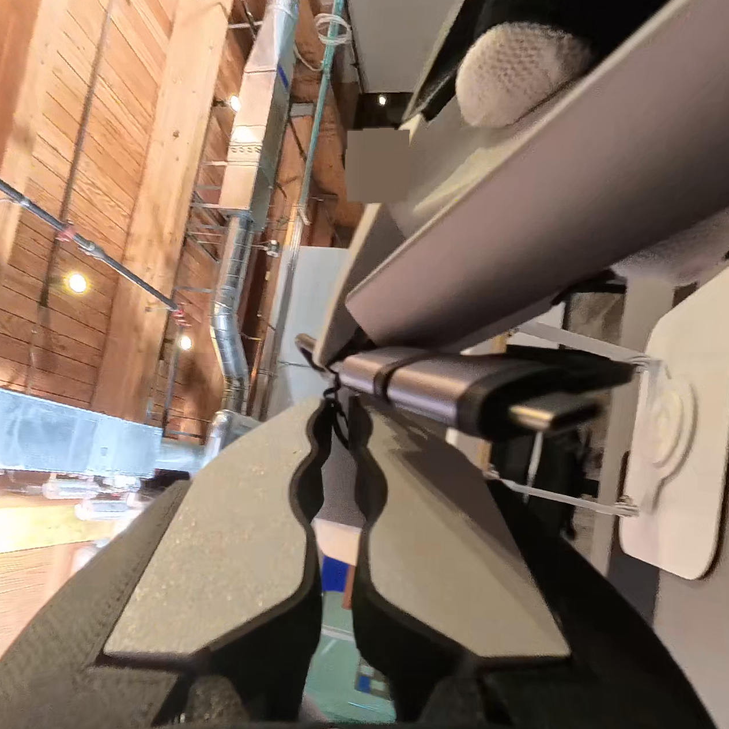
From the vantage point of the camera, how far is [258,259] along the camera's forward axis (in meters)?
4.74

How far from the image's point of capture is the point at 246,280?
4.64m

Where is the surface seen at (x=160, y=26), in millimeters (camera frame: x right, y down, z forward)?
(-1530, -2420, 3811)

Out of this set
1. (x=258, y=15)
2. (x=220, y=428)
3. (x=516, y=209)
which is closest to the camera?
(x=516, y=209)

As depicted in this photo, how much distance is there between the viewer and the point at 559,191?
68mm

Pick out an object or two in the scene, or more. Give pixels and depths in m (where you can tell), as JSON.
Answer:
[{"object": "thin black cord", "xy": [340, 424]}, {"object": "white mount plate", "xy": [683, 425], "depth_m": 0.370}]

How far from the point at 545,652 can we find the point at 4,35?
3.32 metres

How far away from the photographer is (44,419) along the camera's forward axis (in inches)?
74.93

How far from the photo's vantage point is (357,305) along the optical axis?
106mm

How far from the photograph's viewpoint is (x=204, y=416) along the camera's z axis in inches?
173.69

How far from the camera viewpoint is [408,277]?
0.300ft

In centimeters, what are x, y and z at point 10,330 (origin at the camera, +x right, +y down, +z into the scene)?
(-205.9, -17.0, 263.5)

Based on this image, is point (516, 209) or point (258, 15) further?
point (258, 15)

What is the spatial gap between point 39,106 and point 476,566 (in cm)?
308.7

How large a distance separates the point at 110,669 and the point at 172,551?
0.067ft

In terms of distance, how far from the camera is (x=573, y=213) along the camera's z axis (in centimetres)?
6.9

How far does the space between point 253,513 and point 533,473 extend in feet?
7.04
